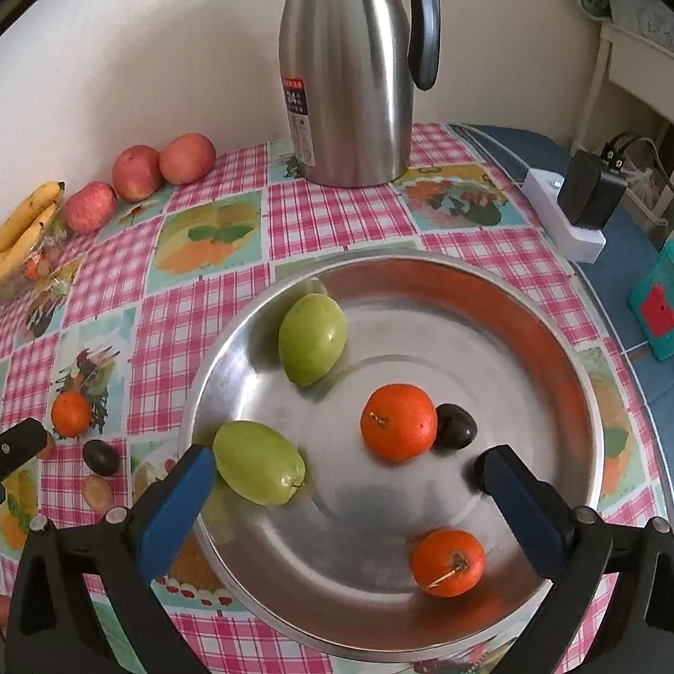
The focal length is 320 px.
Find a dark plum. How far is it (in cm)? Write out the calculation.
Location: (456, 426)
Edges: (453, 451), (458, 405)
Apparent size = √((458 - 453)² + (451 - 405)²) = 46 px
Physical size ≈ 2.4 cm
Depth = focal length × physical size / apparent size = 320 × 2.4 / 46 = 16.7 cm
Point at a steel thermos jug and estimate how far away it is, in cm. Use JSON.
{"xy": [350, 88], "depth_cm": 19.6}
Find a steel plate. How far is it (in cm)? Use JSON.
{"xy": [531, 322], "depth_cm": 17.3}
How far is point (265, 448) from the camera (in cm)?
14.6
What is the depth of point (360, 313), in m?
0.210
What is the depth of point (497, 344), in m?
0.191
